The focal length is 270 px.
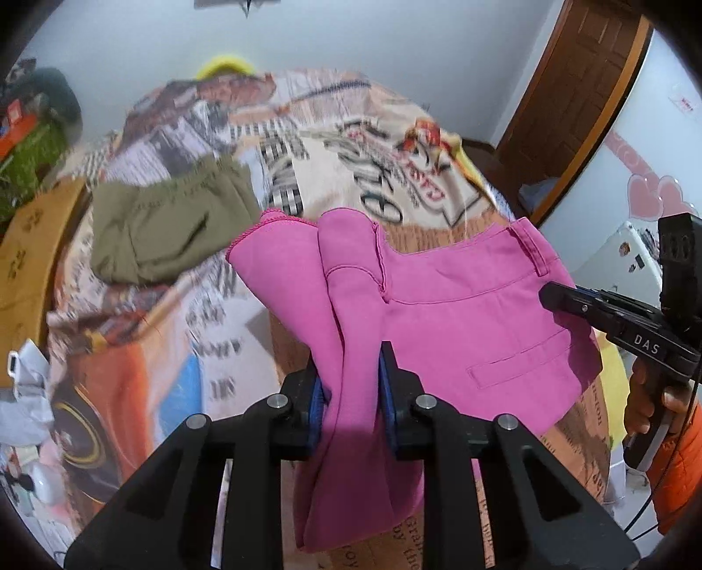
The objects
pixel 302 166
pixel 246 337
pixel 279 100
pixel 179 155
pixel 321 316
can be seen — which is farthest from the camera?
pixel 279 100

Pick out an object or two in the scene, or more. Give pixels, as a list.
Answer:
- pink pants [461,316]

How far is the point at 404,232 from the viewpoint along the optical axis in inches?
14.09

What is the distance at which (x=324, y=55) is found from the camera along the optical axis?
105.3 cm

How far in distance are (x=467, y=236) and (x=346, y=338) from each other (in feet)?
1.116

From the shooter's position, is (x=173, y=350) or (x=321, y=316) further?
(x=173, y=350)

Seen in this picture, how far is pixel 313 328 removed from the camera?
11.2 centimetres

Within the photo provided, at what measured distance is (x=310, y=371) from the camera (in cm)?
9.9

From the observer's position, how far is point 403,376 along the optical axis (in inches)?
3.64

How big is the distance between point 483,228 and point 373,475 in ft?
1.307

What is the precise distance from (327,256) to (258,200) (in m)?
0.270

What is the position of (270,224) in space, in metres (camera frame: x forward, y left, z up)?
(0.148, 0.047, 0.033)

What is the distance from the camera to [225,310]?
0.740 feet

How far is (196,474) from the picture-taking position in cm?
4.5

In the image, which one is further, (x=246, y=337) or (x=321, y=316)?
(x=246, y=337)

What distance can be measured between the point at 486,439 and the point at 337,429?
2.20 inches

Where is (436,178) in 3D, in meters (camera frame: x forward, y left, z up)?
(0.435, -0.149, 0.185)

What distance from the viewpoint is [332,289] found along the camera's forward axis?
0.403 ft
